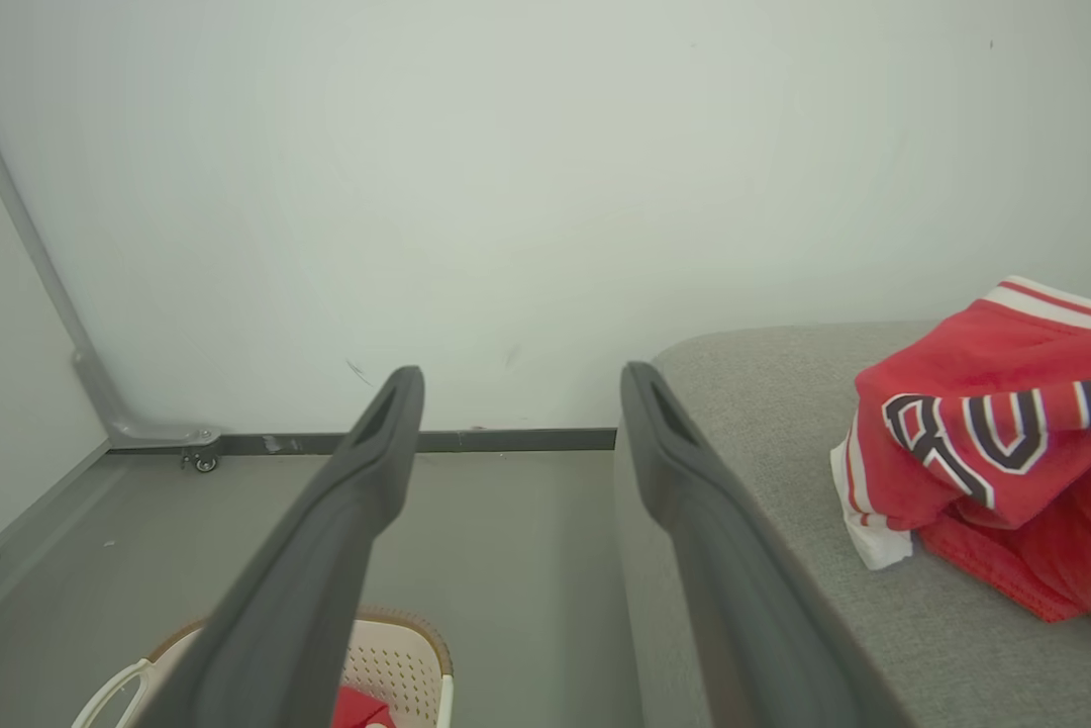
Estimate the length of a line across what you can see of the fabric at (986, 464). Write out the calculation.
Physical size ≈ 13.4 cm
Opposite edges: (986, 295), (986, 580)
Apparent size = 580 - 295 = 285 px
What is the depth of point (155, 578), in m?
0.736
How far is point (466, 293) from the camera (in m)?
0.757
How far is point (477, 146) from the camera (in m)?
0.645
